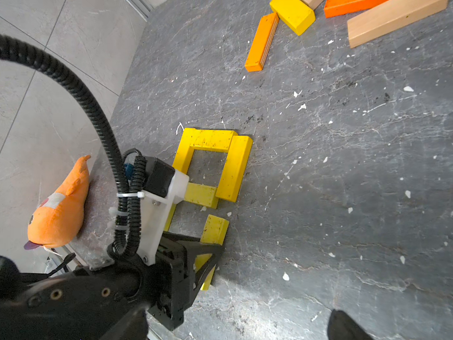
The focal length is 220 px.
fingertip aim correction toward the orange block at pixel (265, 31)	3.7 cm right, then 14.9 cm up
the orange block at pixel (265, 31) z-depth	35.0 cm
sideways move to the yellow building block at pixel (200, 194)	6.4 cm left
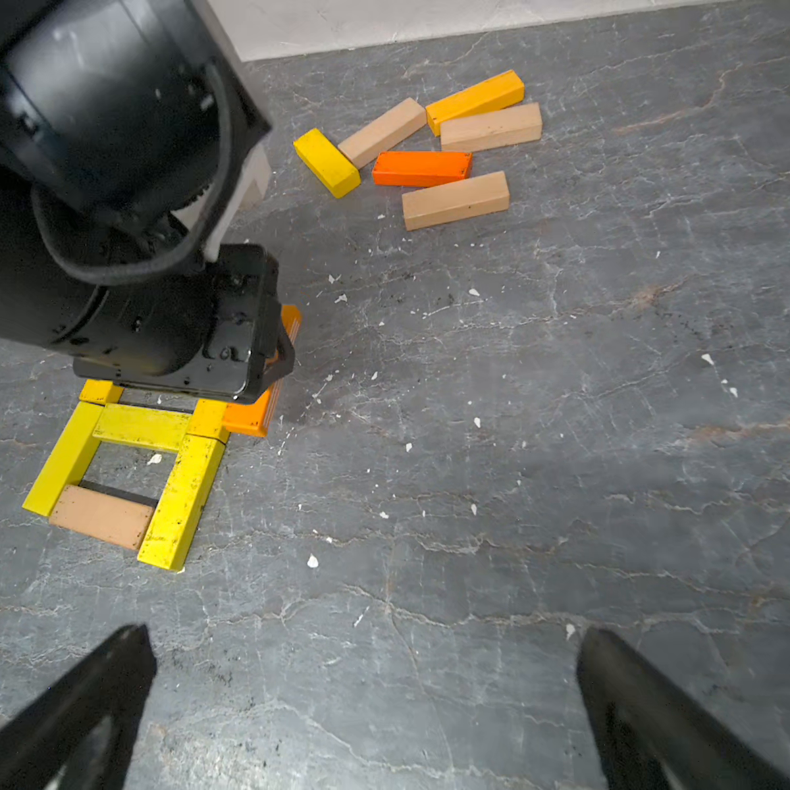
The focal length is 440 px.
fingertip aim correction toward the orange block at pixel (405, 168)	2.8 cm right, then 8.0 cm up
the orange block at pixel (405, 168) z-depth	41.4 cm
